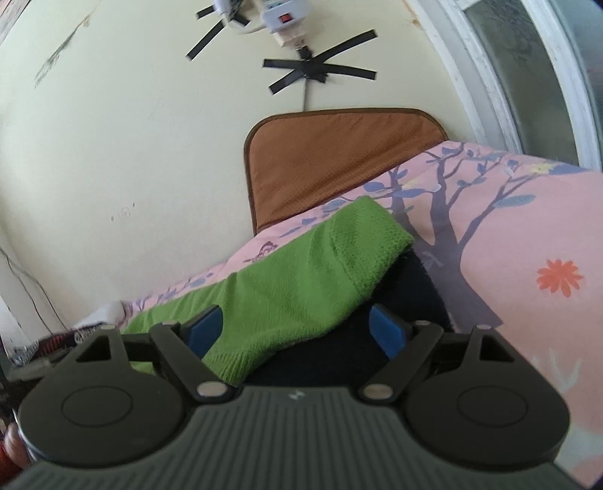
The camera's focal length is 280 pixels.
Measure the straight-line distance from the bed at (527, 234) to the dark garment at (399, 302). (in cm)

About 11.5 centimeters

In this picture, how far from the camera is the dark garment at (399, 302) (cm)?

About 16.5 centimeters

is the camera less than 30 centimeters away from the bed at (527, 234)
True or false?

True

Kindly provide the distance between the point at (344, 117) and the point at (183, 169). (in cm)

About 32.5 centimeters

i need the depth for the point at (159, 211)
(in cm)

About 55.7 centimeters

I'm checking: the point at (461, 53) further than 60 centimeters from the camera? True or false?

False

